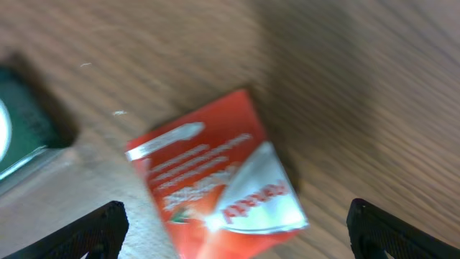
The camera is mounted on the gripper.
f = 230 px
1. For the fingers to point straight at the dark green Zam-Buk box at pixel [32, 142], how much horizontal and vertical travel is needed?
The move is 108 mm to the left and 10 mm up.
2. Compute the distance along the gripper's forward axis from the finger tips to the dark green Zam-Buk box.
That'd be 39 mm.
